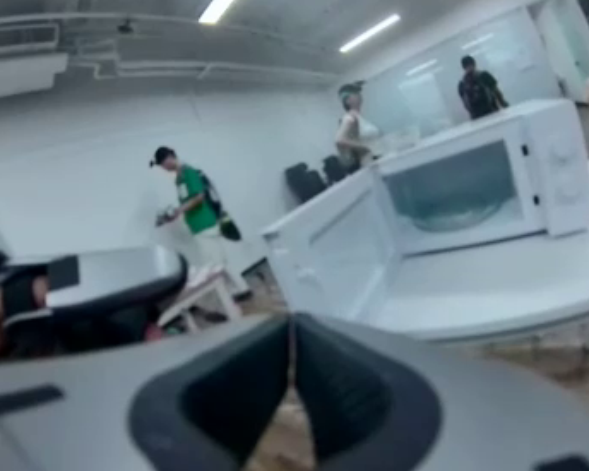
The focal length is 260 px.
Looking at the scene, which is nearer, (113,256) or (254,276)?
(113,256)

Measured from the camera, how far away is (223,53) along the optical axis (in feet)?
10.847

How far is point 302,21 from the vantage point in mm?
3969

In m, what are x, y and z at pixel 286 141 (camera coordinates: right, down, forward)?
(-0.135, -1.654, 4.323)

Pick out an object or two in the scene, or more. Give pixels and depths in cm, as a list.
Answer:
- open door (331, 245): 43.0 cm

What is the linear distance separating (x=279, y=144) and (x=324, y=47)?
6.920 ft

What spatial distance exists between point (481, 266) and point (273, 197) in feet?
11.901

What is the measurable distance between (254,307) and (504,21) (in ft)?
20.315

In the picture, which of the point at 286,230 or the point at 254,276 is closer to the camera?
the point at 286,230

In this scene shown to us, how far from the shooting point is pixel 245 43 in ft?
11.900

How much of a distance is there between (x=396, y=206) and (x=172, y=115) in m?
3.353

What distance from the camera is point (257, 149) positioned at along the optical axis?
3870 millimetres

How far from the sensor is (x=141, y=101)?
2.730 metres

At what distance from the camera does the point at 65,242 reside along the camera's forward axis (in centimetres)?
213.9

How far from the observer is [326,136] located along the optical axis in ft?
16.872

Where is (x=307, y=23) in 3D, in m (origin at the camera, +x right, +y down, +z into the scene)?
(0.277, -4.254, 4.128)

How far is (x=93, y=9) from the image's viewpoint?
1.603m

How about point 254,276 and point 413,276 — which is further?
point 254,276
